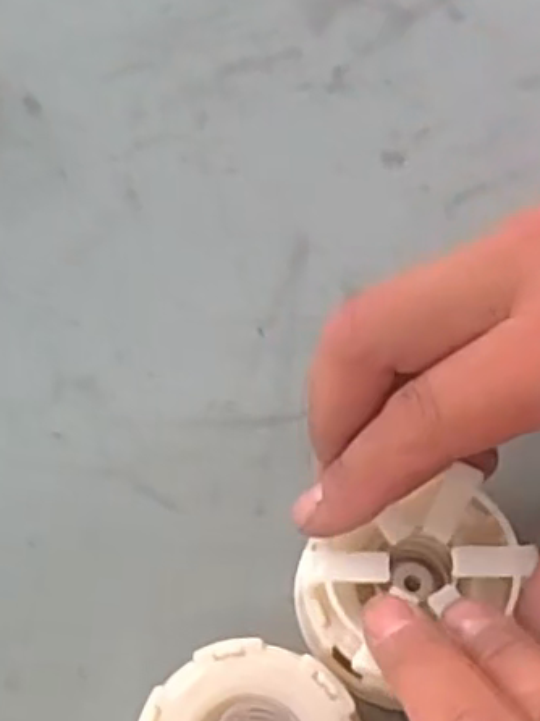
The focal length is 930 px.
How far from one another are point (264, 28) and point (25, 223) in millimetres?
130

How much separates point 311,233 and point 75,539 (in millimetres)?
139

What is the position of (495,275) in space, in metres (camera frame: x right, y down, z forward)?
(0.053, -0.020, 0.222)

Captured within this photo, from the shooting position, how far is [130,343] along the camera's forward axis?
0.324 metres

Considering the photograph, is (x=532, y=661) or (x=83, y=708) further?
(x=83, y=708)

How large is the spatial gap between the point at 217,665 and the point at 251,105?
0.219m

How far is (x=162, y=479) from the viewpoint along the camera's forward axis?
298 millimetres

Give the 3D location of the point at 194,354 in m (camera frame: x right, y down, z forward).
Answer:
(-0.026, -0.002, 0.323)

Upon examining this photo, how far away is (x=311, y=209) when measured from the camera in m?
0.348

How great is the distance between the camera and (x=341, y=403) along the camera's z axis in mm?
240

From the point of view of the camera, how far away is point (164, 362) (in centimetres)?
32.1

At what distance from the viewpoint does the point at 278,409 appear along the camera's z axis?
0.311 m

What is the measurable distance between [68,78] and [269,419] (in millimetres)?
168

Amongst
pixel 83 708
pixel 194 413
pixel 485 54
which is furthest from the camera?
pixel 485 54

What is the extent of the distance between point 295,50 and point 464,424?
22.0 cm

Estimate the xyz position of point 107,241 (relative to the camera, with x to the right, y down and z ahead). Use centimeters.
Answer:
(-6.0, -4.4, 34.5)

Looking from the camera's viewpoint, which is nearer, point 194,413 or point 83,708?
point 83,708

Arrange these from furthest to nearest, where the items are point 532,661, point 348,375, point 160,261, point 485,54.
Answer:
point 485,54 > point 160,261 > point 348,375 > point 532,661

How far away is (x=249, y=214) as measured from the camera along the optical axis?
1.152ft

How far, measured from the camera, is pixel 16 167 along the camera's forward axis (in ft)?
1.168

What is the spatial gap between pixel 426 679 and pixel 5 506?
0.499 feet

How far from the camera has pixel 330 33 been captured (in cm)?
38.8

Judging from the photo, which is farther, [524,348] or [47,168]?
[47,168]
